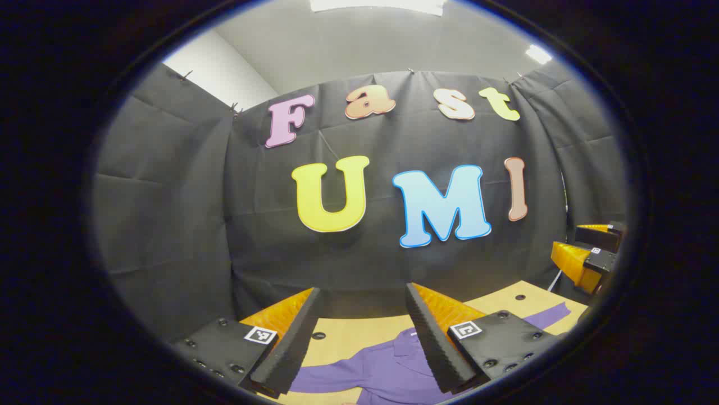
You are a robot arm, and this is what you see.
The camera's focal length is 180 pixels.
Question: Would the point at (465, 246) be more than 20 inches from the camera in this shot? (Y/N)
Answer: Y

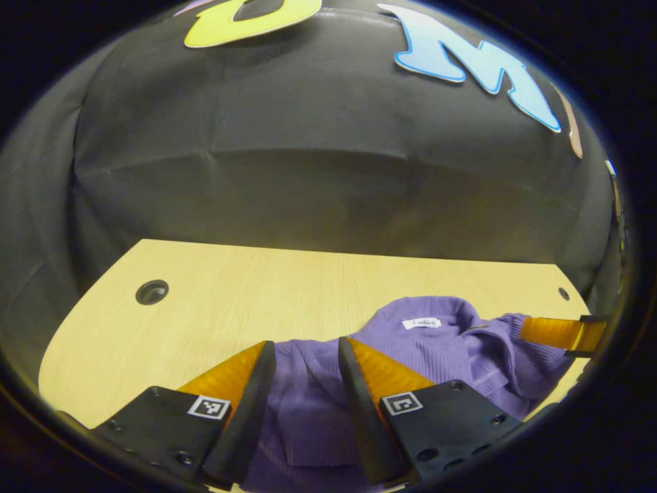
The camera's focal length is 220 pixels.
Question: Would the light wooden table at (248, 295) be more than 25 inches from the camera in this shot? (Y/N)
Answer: N

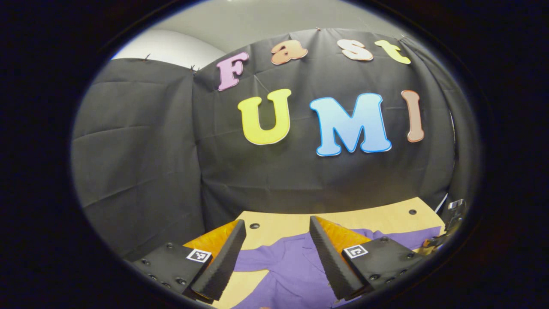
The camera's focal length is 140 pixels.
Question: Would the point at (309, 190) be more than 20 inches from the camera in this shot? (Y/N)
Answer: Y

